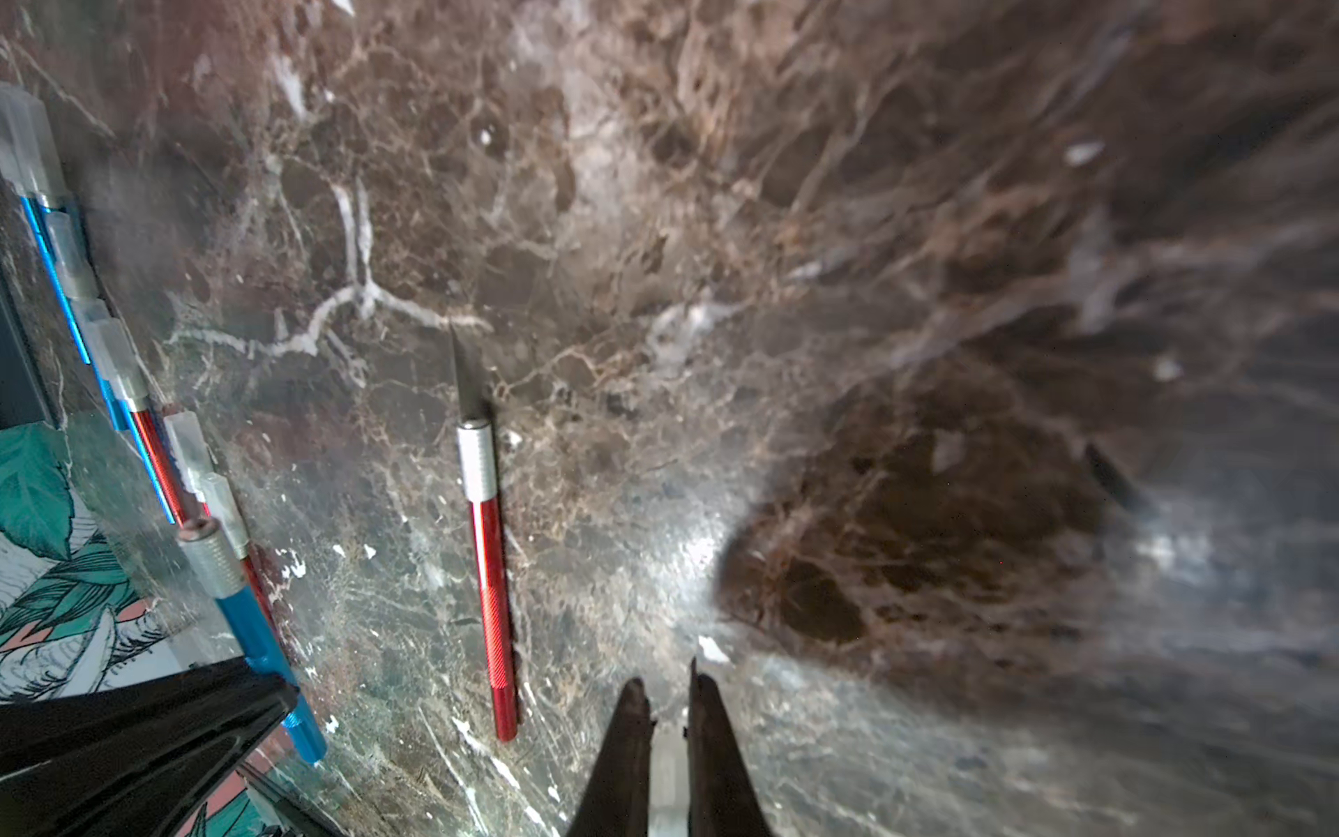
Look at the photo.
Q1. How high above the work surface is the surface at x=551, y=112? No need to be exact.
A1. About 0 cm

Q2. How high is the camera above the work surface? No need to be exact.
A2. About 8 cm

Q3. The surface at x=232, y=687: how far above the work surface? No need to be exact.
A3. About 5 cm

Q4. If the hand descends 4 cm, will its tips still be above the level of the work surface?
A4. No

